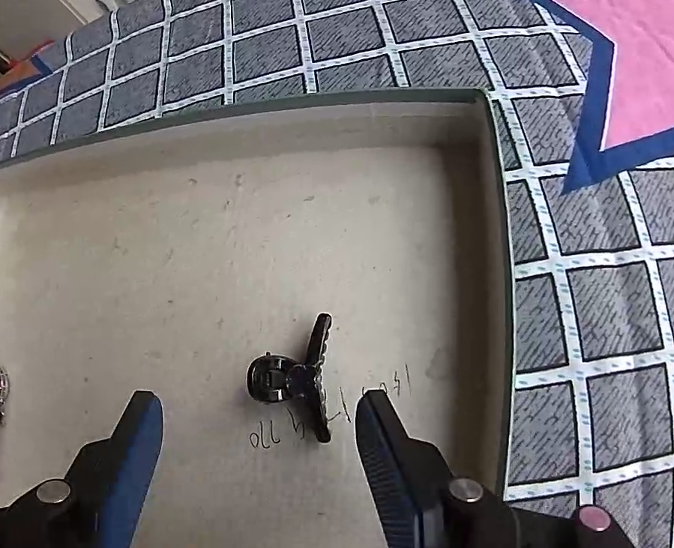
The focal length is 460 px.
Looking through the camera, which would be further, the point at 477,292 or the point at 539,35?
the point at 539,35

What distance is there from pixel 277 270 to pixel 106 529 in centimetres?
12.7

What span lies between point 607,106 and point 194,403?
222 mm

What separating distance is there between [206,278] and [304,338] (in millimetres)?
51

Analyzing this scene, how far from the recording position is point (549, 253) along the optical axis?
0.532 feet

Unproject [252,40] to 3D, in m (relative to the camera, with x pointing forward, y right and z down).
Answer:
(0.230, -0.042, -0.130)

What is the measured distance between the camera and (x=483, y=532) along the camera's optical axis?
68mm

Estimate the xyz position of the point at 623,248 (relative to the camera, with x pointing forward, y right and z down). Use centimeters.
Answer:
(15.7, 11.5, -1.1)

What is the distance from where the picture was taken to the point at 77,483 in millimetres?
72

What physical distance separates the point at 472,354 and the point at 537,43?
0.500 feet

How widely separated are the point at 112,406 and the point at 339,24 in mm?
220

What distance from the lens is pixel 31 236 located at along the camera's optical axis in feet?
0.734

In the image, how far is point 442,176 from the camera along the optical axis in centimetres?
17.9

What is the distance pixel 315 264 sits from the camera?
17.9 cm

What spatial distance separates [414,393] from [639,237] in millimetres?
110

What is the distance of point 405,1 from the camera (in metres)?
0.214

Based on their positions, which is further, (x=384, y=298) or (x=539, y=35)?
(x=539, y=35)

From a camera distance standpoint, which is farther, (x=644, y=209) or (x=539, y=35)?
(x=539, y=35)

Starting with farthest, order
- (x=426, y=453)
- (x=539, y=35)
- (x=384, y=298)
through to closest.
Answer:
(x=539, y=35) → (x=384, y=298) → (x=426, y=453)

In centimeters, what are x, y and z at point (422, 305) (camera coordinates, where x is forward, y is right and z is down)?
(16.6, 3.1, 1.1)

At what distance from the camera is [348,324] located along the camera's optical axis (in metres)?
0.169

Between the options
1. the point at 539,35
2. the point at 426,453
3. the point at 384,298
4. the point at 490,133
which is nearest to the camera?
the point at 426,453

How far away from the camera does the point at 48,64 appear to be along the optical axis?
27.4 centimetres
